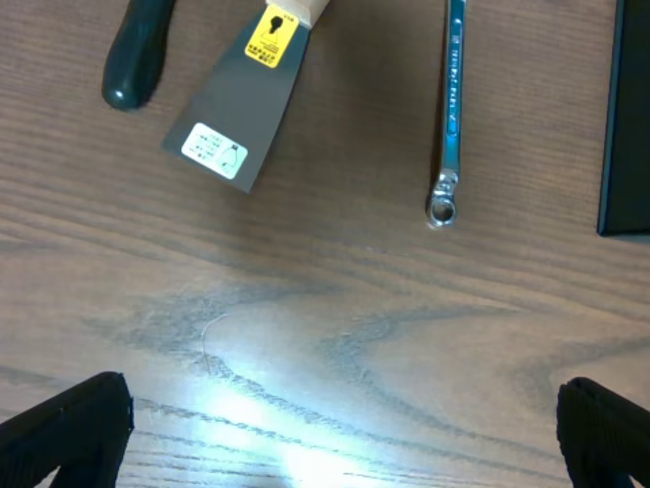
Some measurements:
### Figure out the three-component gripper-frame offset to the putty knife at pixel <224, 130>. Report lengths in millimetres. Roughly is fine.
About 63 millimeters left, 25 millimeters up and 158 millimeters forward.

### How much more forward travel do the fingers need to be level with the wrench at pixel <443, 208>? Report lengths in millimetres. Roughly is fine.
Something like 155 millimeters.

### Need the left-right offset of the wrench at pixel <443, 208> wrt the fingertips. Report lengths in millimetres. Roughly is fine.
It's 54 millimeters right.

